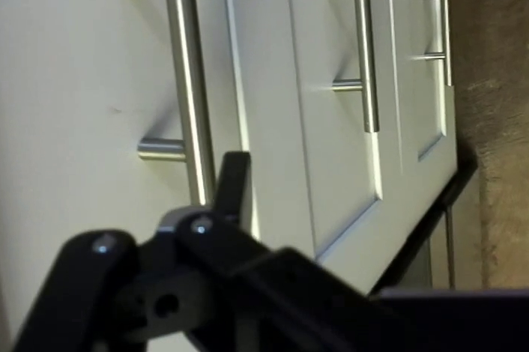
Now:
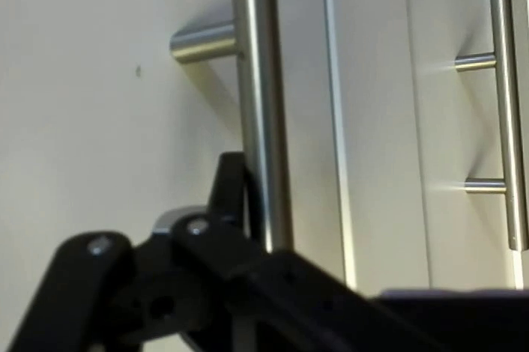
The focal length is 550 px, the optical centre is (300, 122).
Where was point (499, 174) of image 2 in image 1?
[357, 75]
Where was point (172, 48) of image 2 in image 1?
out of view
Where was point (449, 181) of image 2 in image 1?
[320, 83]
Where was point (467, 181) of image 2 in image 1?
[334, 82]
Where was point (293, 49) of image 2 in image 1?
out of view
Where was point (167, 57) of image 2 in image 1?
out of view
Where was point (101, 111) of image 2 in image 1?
[71, 18]
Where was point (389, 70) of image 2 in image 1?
out of view
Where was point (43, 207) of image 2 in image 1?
[42, 81]
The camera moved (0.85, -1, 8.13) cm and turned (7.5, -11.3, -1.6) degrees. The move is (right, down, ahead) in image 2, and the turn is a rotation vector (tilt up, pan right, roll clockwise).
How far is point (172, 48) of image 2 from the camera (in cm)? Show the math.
Same point in image 1: out of view, so can't triangulate
Estimated depth ≈ 16.0 cm
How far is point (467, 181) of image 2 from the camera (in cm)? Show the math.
Same point in image 1: (334, 82)
Lens distortion: small
Corrected for the turn = (334, 82) rotated by (-7.5, 11.3, 1.6) degrees = (446, 157)
Shift in y = 157 − 181 = -24 px
Pixels from centre = 157 − 122 = 35 px
Depth = (focal length × move down − pixels from centre × move ahead) ÷ shift = (550 × (-1) − 35 × 8.13) ÷ (-24) = (-550 − 284.55) ÷ (-24) = -834.55 ÷ (-24) = 34.8 cm
